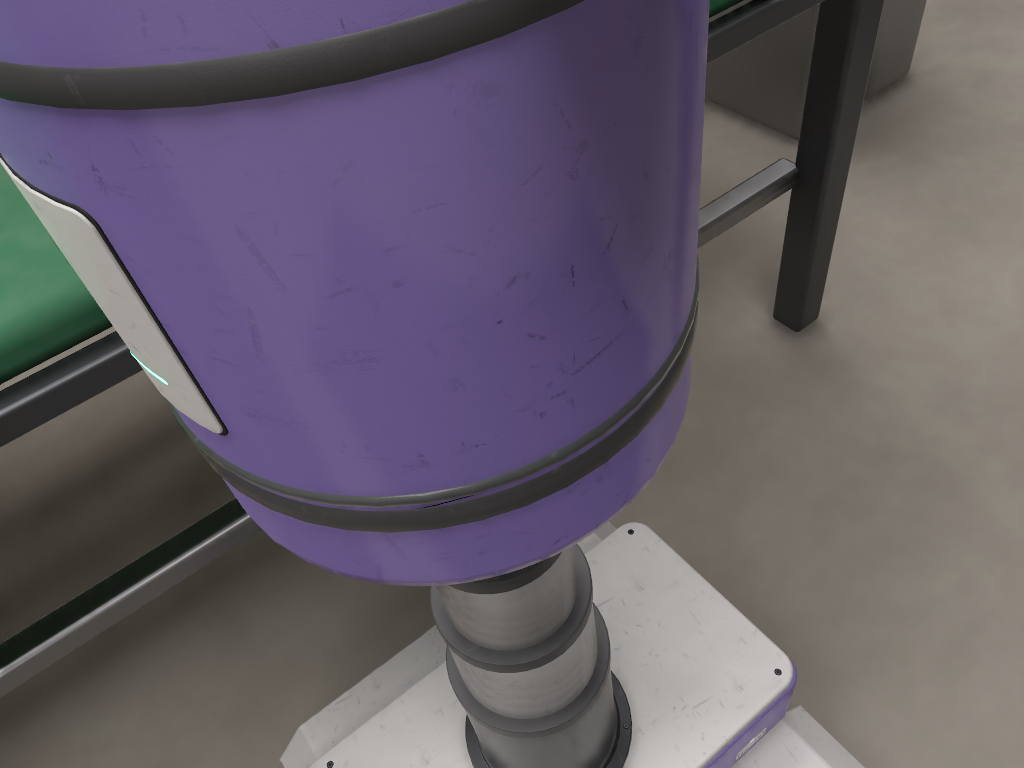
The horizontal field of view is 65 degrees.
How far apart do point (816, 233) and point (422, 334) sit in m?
1.333

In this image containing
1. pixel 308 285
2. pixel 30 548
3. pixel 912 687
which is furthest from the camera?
pixel 30 548

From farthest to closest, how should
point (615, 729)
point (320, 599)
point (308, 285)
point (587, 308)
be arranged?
point (320, 599) > point (615, 729) > point (587, 308) > point (308, 285)

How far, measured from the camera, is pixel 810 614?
1247mm

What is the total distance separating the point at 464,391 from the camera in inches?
11.87

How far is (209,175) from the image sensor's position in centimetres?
22.7

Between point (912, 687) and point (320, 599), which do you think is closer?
point (912, 687)

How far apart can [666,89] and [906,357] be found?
147.3cm

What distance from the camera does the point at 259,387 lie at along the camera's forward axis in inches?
11.80

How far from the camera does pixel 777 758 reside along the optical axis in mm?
997

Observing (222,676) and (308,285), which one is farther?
(222,676)

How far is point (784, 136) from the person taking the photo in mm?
2108

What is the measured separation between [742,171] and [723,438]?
856 millimetres

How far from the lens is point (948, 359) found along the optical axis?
1.545 m

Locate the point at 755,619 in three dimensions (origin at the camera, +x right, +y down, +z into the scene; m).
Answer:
(0.379, 0.367, 1.253)

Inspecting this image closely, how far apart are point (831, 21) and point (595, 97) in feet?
3.748

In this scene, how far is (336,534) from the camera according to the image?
377 mm

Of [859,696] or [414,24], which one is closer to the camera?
[414,24]

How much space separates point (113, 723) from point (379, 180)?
1343mm

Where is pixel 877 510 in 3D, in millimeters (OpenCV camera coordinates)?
(613, 212, 1351)

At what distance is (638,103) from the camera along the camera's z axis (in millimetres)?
262

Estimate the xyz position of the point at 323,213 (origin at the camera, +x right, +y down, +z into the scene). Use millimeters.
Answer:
(-55, -50, 236)

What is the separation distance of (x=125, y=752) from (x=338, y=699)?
1.304 feet
